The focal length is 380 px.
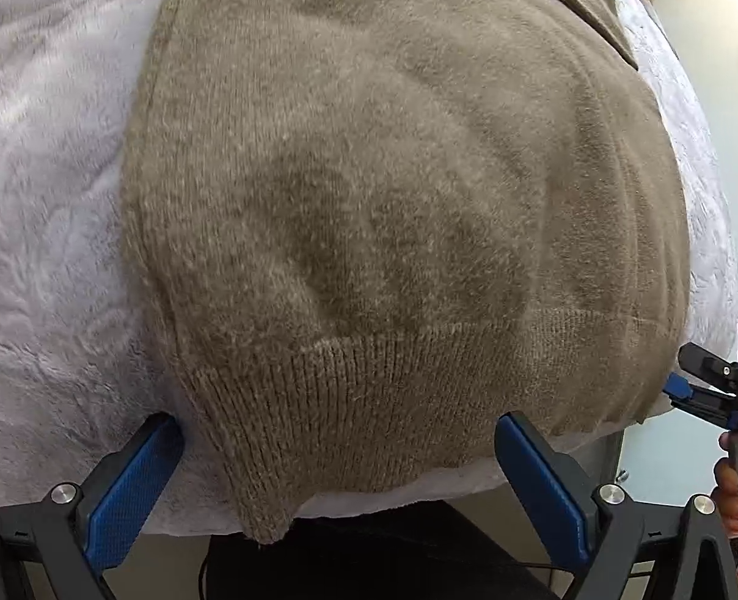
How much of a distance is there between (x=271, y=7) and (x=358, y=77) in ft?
0.138

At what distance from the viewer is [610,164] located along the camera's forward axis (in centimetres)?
14.2

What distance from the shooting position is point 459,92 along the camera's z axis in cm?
11.0

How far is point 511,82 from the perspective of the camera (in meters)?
0.119

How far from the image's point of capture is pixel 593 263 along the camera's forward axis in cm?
13.9

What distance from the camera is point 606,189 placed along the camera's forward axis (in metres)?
0.141

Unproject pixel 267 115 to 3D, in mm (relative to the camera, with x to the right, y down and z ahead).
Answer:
(-26, -50, 90)

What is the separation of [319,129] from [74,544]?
113 mm

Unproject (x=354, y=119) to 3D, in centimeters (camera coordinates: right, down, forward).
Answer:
(-0.4, -5.1, 9.9)

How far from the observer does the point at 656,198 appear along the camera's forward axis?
0.168 meters

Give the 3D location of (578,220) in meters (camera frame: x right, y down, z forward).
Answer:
(0.088, -0.033, 0.138)

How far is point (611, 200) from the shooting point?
0.142 meters

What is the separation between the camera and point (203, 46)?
87 millimetres

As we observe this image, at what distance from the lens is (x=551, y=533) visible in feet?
0.229

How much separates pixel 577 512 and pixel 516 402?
0.076 metres
